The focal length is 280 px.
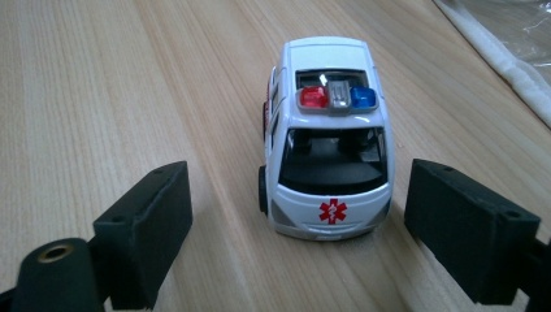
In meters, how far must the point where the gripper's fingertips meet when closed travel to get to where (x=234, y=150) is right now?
0.03

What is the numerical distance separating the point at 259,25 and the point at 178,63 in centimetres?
4.9

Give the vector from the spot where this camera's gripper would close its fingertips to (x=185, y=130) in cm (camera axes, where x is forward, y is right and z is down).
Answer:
(1.1, -4.8, -1.8)

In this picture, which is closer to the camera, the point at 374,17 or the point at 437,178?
the point at 437,178

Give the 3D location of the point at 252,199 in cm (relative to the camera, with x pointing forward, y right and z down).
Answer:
(10.8, -0.8, 1.7)

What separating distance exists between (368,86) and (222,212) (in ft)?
0.22

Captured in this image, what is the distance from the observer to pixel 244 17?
161mm

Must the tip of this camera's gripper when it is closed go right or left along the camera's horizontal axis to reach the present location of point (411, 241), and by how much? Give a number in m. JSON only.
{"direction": "right", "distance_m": 0.040}

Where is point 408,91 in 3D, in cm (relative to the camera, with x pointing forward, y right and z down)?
(13.3, 6.3, -3.0)

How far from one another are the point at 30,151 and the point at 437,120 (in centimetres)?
17.7

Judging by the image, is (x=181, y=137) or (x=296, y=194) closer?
(x=296, y=194)

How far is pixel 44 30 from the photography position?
158 mm

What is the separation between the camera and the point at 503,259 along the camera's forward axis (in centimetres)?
5.9

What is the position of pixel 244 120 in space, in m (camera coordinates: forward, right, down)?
(0.126, -0.013, -0.016)

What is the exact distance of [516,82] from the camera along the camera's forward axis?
0.13 metres

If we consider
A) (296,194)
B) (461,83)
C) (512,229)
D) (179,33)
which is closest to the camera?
(512,229)

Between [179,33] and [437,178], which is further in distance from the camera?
[179,33]

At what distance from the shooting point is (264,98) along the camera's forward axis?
13.2 centimetres

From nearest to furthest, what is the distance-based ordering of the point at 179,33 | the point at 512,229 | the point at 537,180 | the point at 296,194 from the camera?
the point at 512,229, the point at 296,194, the point at 537,180, the point at 179,33

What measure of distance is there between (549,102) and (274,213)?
5.29 inches

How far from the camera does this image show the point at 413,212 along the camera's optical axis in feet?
0.28

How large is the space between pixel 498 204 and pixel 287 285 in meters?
0.06

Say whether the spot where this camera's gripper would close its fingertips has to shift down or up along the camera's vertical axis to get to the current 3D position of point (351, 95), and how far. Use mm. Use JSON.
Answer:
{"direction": "up", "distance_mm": 25}

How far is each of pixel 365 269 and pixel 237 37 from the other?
128 millimetres

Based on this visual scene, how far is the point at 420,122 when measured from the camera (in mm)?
124

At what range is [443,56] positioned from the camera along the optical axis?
0.14m

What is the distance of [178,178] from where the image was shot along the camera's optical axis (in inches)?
3.06
